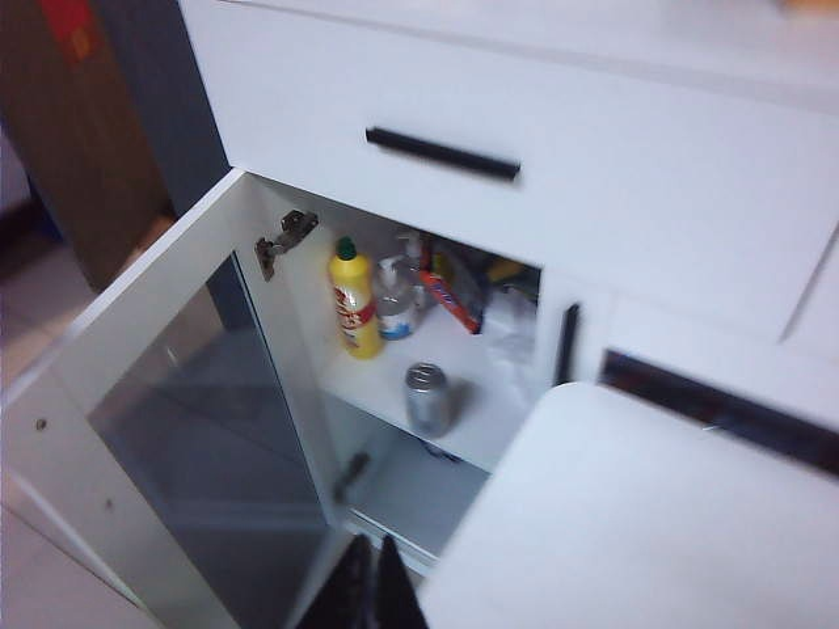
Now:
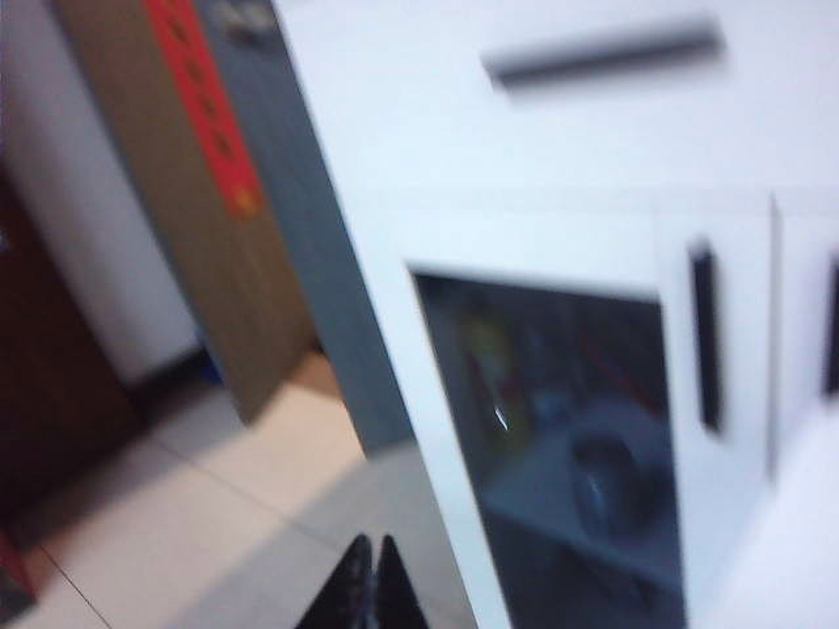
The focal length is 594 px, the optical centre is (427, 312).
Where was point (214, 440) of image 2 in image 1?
[62, 305]
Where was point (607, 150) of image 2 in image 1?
[446, 209]
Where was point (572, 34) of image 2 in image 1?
[428, 134]
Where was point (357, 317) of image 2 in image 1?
hidden
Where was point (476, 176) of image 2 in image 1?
[351, 193]
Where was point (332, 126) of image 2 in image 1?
[226, 114]
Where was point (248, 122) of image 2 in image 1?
out of view
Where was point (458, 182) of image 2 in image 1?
[336, 192]
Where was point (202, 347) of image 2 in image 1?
[36, 199]
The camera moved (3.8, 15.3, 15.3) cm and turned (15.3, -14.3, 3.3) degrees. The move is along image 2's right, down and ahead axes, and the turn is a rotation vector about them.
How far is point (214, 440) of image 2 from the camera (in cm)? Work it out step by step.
In image 1: (62, 305)
Lens distortion: small
With the camera's turn undone = (62, 305) rotated by (-15.3, 14.3, -3.3) degrees = (239, 475)
Shift in y = 475 − 440 = 35 px
Pixels from centre = 475 − 312 = 163 px
Depth = (focal length × move down − pixels from centre × move ahead) / shift = (594 × 15.3 − 163 × 15.3) / 35 = (9088.2 − 2493.9) / 35 = 6594.3 / 35 = 188.4 cm
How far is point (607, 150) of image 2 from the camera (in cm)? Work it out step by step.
In image 1: (446, 209)
Lens distortion: small
With the camera's turn undone = (446, 209) rotated by (-15.3, 14.3, -3.3) degrees = (597, 363)
Shift in y = 363 − 150 = 213 px
Pixels from centre = 363 − 312 = 51 px
Depth = (focal length × move down − pixels from centre × move ahead) / shift = (594 × 15.3 − 51 × 15.3) / 213 = (9088.2 − 780.3) / 213 = 8307.9 / 213 = 39.0 cm
